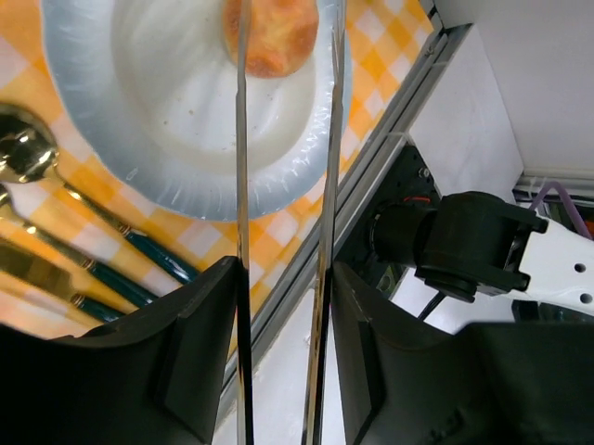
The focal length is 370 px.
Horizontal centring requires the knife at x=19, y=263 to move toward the right.
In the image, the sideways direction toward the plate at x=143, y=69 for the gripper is left.
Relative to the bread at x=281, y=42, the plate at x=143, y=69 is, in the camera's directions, 8 cm left, 2 cm down and 1 cm back.
